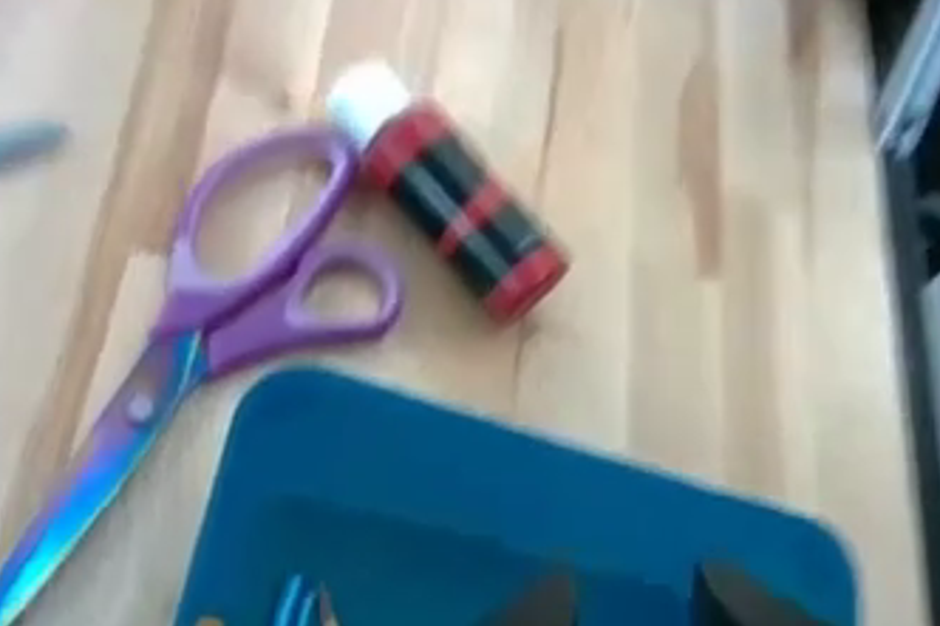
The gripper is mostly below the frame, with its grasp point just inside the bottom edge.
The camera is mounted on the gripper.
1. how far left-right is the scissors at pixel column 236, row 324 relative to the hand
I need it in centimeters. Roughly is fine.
11 cm left
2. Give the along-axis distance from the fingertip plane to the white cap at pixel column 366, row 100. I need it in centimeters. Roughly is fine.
23 cm
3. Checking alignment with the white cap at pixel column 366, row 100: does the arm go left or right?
left
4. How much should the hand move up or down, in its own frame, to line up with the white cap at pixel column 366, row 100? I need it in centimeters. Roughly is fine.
6 cm up
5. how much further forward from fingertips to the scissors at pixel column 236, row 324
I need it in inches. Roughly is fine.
7 in
